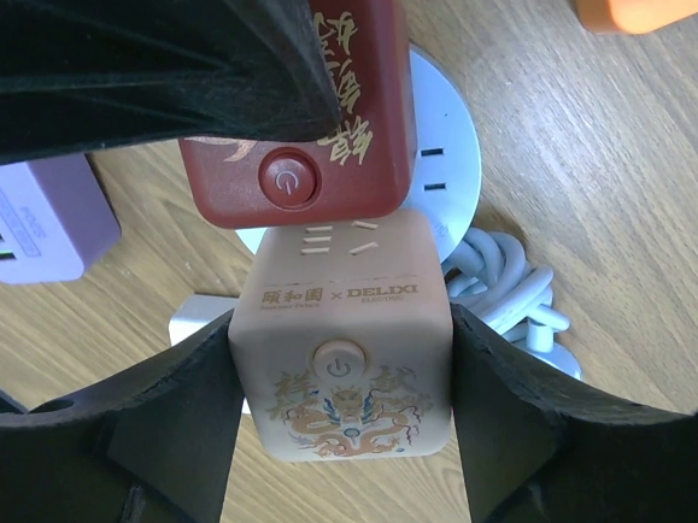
**Range to the spot at pixel (92, 415), in inches?**
2.8 inches.

**From this vantage point, how far off is the spot at pixel (19, 352), in inches?**
11.1 inches.

**For this image, is the camera closer to the spot at pixel (11, 150) or not, when compared with the spot at pixel (459, 284)? Return a boolean.**
True

**Along the viewing direction, how far away is the spot at pixel (584, 123), in inches?**
7.2 inches.

**What's the camera depth reading for the spot at pixel (687, 75), in inches?**
6.7 inches.

**Tell me how far into the scene the spot at pixel (412, 482) sits, measured from the camera. [inches]**
11.5 inches.

**Straight-line distance, the spot at pixel (11, 150) to the spot at pixel (584, 123), in inches?**
7.3 inches.

